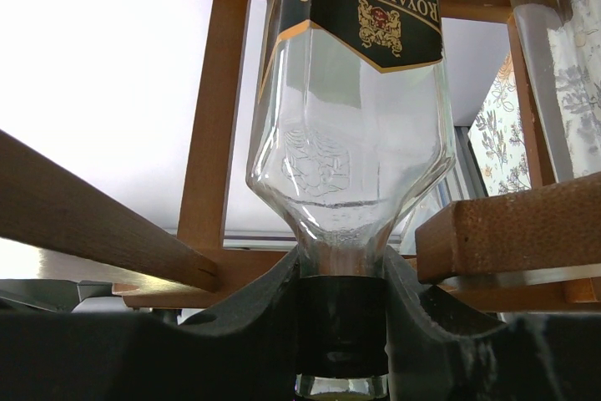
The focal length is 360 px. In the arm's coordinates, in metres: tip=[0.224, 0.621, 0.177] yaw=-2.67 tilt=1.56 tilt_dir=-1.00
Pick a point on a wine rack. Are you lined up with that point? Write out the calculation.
Wine rack: pixel (556, 225)
Going straight down, the gripper lands at: (343, 249)
Gap right in the image: about 0.081 m
Gap up in the image: about -0.036 m, after correcting for the viewing angle (in raw pixels, the point is above the landing spot)
Image right, in the arm's axes = (cos(yaw), sin(yaw)) = (cos(-2.67), sin(-2.67)) = (-0.891, -0.454)
Image up, in the arm's axes = (-sin(yaw), cos(yaw)) = (0.454, -0.891)
Move = gap right * image right + gap up * image up = 0.081 * (-0.891, -0.454) + (-0.036) * (0.454, -0.891) = (-0.089, -0.005) m
New position = tip + move = (0.224, 0.621) + (-0.089, -0.005) = (0.135, 0.616) m
Distance to move = sqrt((-0.089)^2 + (-0.005)^2) = 0.089 m
Lined up (within 0.02 m)? 0.089 >= 0.02, so no
